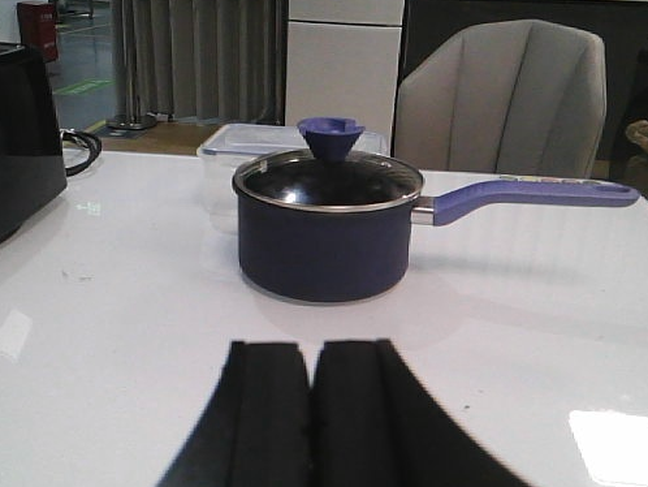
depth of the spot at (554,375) roughly 47.7 centimeters
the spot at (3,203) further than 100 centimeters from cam nope
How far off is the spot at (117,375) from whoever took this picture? roughly 44.6 centimeters
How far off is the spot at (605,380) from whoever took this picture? roughly 47.6 centimeters
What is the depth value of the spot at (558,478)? roughly 38.4 centimeters
